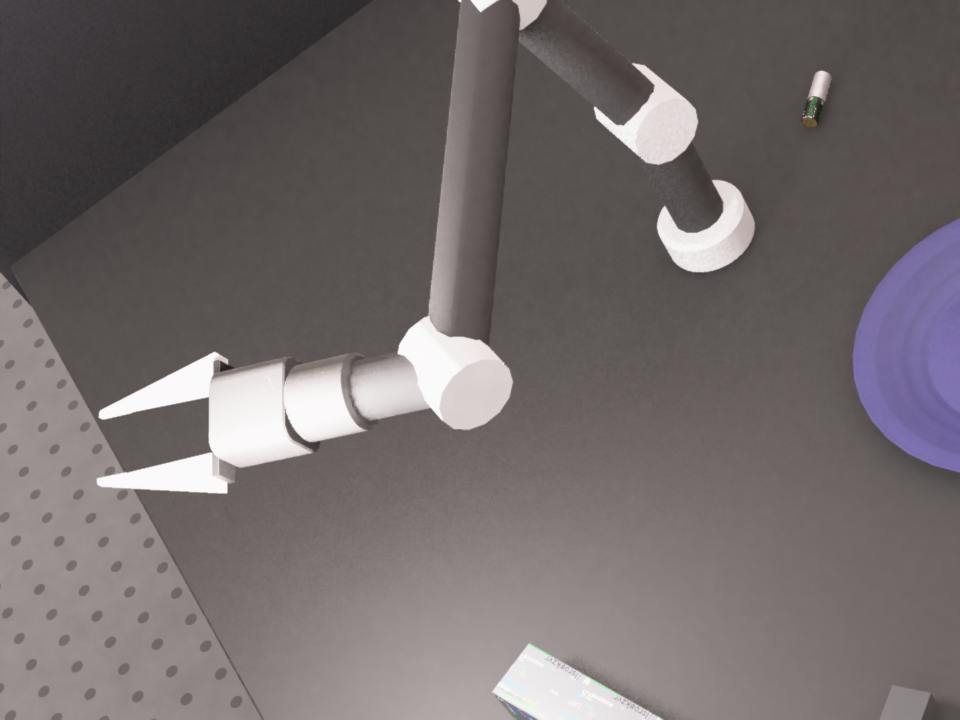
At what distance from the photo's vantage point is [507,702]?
5.453 feet

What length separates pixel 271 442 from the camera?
160.1 centimetres

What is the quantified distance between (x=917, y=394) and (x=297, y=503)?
20.48 inches

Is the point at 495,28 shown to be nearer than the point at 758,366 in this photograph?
Yes

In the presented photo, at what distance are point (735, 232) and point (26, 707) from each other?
160.2 centimetres

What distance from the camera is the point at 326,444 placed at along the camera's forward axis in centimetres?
193.7

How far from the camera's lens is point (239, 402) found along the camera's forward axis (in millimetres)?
1616

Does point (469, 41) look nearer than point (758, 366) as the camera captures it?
Yes

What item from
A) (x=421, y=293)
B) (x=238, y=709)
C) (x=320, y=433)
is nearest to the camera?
(x=320, y=433)

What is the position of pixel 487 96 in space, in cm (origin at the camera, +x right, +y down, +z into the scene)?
(0.5, -18.0, 159.7)

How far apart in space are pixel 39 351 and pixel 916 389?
207.6 centimetres

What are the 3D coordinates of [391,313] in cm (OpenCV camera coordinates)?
(-7.6, -4.0, 199.7)

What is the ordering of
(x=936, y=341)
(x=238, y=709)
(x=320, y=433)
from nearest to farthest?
(x=320, y=433), (x=936, y=341), (x=238, y=709)

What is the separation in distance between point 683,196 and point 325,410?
1.289 feet

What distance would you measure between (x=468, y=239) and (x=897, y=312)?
14.67 inches

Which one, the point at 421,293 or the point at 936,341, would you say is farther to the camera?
the point at 421,293

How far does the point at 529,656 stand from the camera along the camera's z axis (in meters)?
1.67

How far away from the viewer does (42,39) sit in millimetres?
2126

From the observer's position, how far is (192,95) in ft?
7.33

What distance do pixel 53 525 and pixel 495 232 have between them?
185.1cm

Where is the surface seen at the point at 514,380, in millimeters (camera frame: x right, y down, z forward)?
(28, 17, 1892)

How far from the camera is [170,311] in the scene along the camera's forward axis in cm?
211.6

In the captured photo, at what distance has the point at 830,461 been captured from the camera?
1.71 meters
